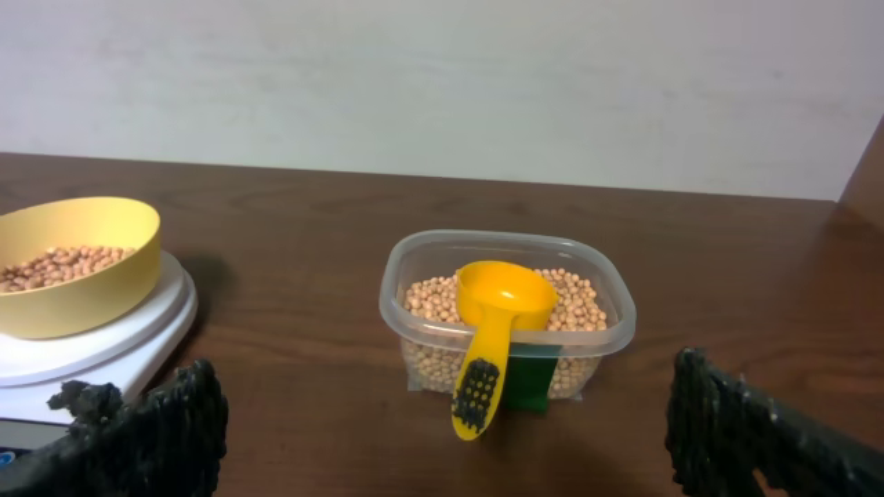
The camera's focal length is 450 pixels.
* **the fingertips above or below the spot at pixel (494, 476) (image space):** above
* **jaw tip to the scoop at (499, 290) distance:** 8.7 inches
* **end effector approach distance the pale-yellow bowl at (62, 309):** 5.6 inches
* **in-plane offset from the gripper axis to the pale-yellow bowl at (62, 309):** 8.5 inches to the left / 2.6 inches down
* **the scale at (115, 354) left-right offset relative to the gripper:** 8.0 inches to the left
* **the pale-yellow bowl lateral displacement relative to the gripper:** 8.5 inches to the left
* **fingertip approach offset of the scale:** 6.0 inches
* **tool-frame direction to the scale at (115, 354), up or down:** down
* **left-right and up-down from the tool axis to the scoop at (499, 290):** 1.6 inches to the right / 3.4 inches down
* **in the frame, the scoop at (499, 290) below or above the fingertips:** above
